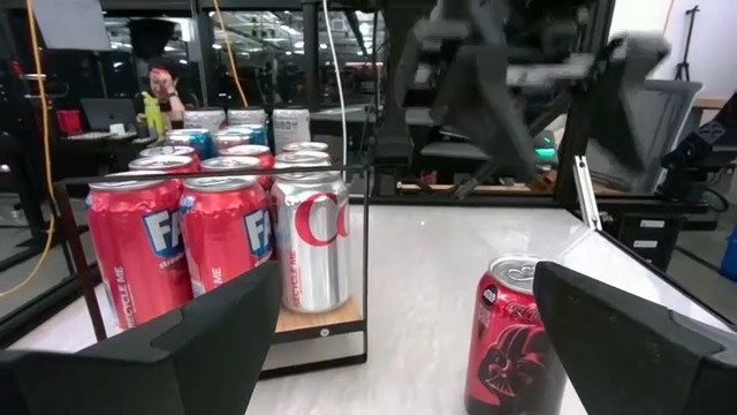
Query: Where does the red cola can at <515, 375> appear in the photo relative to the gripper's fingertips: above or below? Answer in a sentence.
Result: The red cola can at <515, 375> appears below the gripper's fingertips in the photo.
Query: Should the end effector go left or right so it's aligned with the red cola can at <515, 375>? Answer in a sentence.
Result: Compared with the jaws, the red cola can at <515, 375> is off to the right.
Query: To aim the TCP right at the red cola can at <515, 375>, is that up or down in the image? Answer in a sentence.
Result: As shown by the wrist cam, the gripper reaches the red cola can at <515, 375> in aim by moving down.
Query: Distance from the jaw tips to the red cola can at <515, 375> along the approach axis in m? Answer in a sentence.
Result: In the gripper's forward direction, the gap from the tips to the red cola can at <515, 375> measures 0.089 meters.
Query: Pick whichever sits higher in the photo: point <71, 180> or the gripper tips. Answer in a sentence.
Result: Point <71, 180> is higher in the photo.
